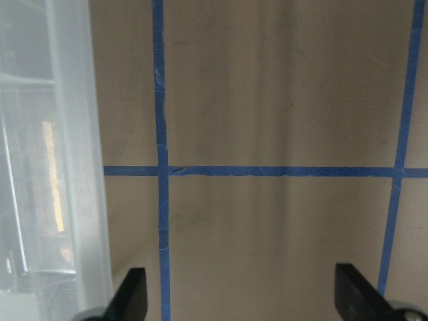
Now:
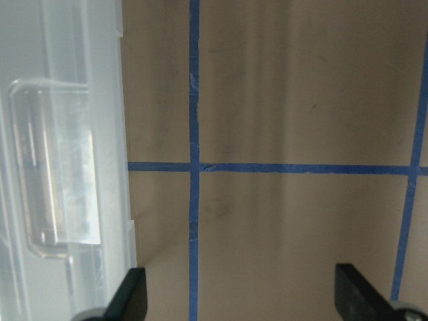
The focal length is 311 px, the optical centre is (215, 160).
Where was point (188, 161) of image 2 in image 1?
[156, 164]
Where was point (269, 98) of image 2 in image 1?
[242, 95]
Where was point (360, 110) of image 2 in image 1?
[341, 108]
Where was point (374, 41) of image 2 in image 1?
[355, 33]
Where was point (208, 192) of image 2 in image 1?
[178, 197]
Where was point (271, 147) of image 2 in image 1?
[246, 148]
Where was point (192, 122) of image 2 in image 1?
[159, 121]
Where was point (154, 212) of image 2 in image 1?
[120, 220]
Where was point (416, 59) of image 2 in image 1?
[401, 52]
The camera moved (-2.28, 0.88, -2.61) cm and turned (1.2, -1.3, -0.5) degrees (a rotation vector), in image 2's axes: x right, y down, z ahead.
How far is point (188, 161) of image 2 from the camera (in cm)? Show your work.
In image 1: (156, 164)
Lens distortion: small
Corrected for the turn = (156, 164) rotated by (-1.2, 1.3, 0.5) degrees = (163, 170)
Disparity in x = 163 - 188 = -25 px
Pixels from centre = 163 - 215 = -52 px
Depth = (focal length * move right - pixels from centre * move ahead) / disparity = (311 * (-2.28) - (-52) * (-2.61)) / (-25) = (-709.08 - 135.72) / (-25) = -844.8 / (-25) = 33.8 cm
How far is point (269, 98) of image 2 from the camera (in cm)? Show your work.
In image 1: (242, 95)
Lens distortion: small
Corrected for the turn = (242, 95) rotated by (-1.2, 1.3, 0.5) degrees = (250, 102)
Disparity in x = 250 - 269 = -19 px
Pixels from centre = 250 - 215 = 35 px
Depth = (focal length * move right - pixels from centre * move ahead) / disparity = (311 * (-2.28) - 35 * (-2.61)) / (-19) = (-709.08 - (-91.35)) / (-19) = -617.73 / (-19) = 32.5 cm
